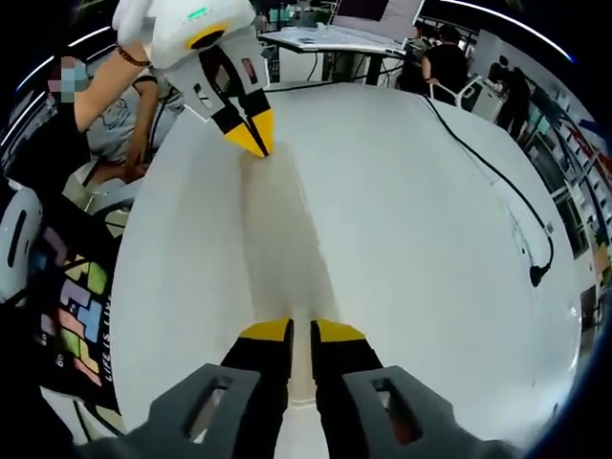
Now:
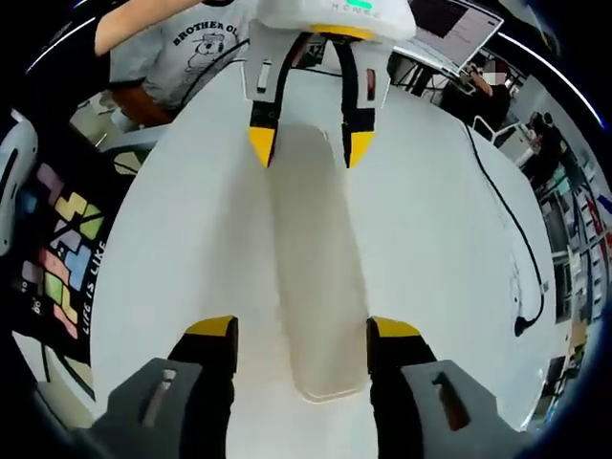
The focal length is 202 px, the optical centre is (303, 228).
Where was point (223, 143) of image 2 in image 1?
[192, 182]
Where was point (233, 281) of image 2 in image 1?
[222, 302]
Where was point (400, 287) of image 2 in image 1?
[385, 273]
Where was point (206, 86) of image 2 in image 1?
[169, 132]
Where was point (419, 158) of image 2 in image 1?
[381, 143]
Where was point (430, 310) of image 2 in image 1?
[426, 288]
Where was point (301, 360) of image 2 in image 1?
[299, 364]
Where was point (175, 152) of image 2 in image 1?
[153, 200]
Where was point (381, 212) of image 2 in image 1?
[349, 206]
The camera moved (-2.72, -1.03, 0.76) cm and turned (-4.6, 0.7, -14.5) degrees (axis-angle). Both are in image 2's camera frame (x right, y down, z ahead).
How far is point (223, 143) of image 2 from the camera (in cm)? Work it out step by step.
Match in image 1: (192, 182)
Lens distortion: too large to triangulate
Estimated depth ~ 19.9 cm
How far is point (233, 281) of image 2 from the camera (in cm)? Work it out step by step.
Match in image 1: (222, 302)
Lens distortion: too large to triangulate
Estimated depth ~ 14.5 cm
